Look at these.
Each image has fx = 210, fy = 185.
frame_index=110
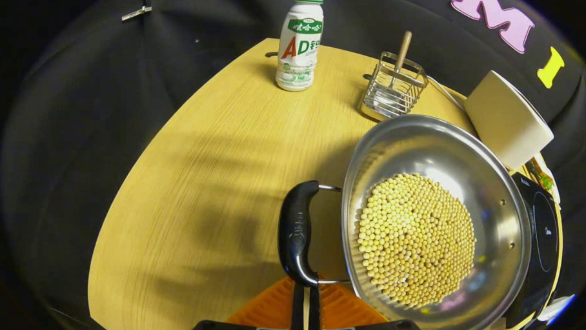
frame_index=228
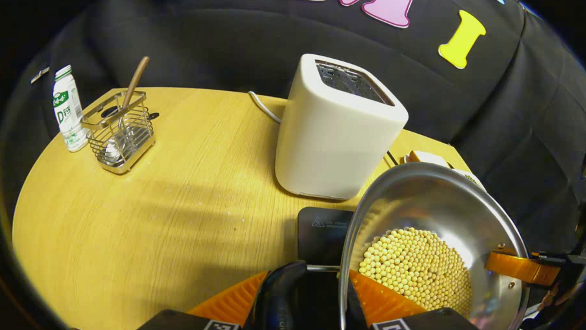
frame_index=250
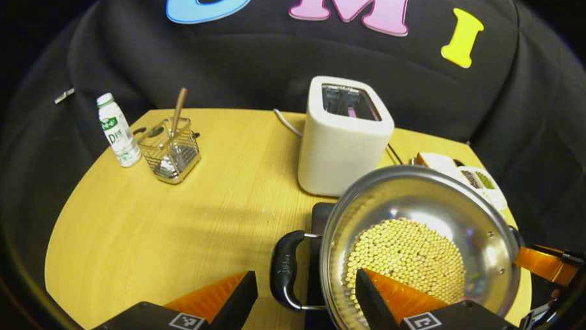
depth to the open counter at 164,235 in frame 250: 278mm
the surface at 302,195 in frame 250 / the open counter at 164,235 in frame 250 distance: 256mm
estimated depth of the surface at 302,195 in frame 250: 369mm
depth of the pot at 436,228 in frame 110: 199mm
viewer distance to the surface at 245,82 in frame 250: 633mm
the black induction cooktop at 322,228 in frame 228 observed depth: 199mm
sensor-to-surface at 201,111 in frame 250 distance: 611mm
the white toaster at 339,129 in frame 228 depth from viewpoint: 199mm
